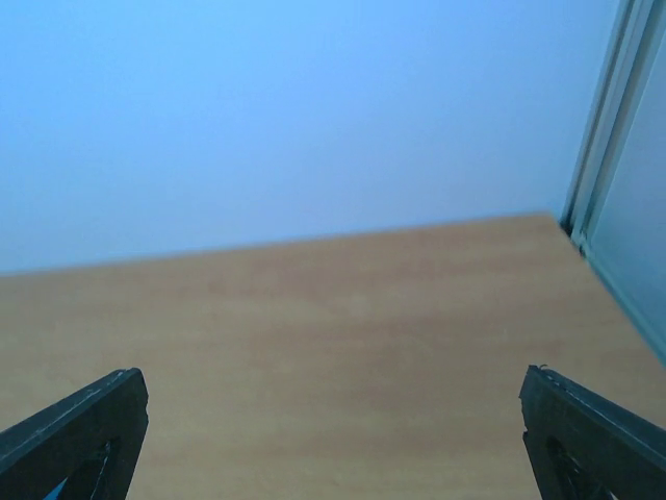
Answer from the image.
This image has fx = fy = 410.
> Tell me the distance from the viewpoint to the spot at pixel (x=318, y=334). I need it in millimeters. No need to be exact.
409 mm
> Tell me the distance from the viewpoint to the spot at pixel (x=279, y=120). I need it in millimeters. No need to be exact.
439 mm
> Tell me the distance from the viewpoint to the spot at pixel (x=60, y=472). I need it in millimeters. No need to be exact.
66 mm
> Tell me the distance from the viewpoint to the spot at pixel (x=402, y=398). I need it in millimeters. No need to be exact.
345 mm
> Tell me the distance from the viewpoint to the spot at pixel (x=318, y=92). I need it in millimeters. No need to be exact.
421 mm
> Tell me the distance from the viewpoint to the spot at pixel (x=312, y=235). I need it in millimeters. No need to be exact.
541 mm
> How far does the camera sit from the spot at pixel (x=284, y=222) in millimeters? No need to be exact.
526 mm
